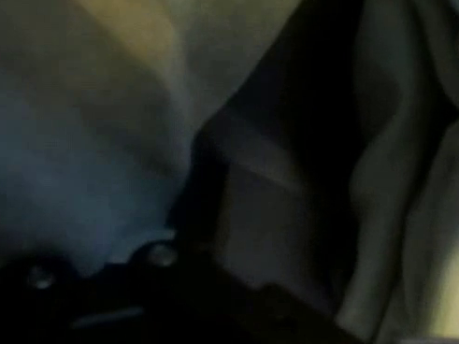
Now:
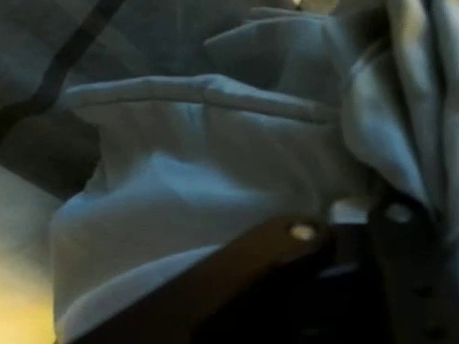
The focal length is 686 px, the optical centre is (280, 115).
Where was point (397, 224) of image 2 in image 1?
on the gripper
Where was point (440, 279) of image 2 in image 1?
on the gripper
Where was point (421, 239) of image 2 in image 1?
on the gripper
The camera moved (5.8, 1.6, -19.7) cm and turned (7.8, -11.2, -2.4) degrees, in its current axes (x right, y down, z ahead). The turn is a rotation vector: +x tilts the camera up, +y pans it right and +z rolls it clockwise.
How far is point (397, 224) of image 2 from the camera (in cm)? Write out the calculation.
Match in image 1: it moves with the camera, so can't triangulate
Estimated depth: about 12.4 cm
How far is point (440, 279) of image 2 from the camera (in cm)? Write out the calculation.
Match in image 1: it moves with the camera, so can't triangulate
Estimated depth: about 10.0 cm
